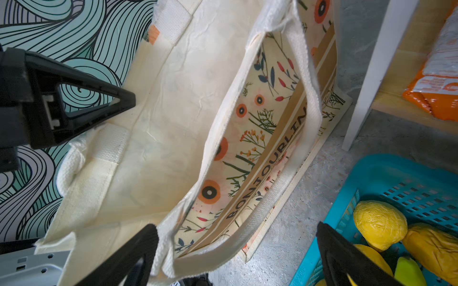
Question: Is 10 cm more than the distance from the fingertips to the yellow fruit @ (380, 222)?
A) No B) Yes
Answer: A

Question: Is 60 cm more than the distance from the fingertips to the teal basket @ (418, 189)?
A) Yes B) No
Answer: A

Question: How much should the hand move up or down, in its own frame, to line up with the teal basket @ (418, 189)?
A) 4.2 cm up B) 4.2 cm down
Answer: B

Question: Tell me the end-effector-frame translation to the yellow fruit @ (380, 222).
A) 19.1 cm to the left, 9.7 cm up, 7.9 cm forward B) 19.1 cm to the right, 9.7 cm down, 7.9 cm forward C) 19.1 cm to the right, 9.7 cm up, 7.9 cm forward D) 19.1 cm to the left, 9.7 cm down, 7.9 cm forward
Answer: B

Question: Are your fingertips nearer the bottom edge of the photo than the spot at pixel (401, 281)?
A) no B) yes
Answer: A

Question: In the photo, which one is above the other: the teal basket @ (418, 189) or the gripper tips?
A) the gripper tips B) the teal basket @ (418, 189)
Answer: B

